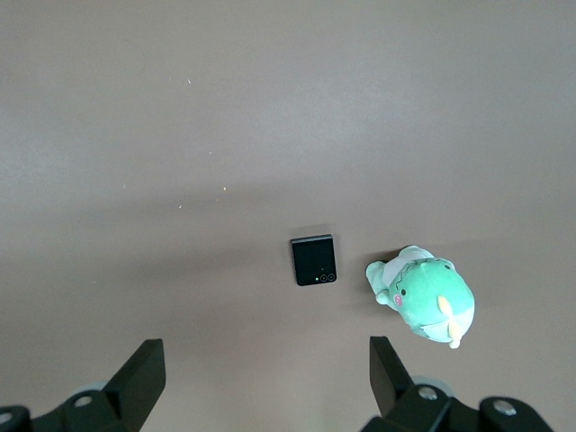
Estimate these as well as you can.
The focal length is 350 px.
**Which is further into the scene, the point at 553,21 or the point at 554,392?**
the point at 554,392

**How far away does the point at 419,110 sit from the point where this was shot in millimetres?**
563 mm

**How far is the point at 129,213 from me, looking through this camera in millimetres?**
584 mm

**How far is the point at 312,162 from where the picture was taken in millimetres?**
575 mm

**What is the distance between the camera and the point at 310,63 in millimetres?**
545 mm

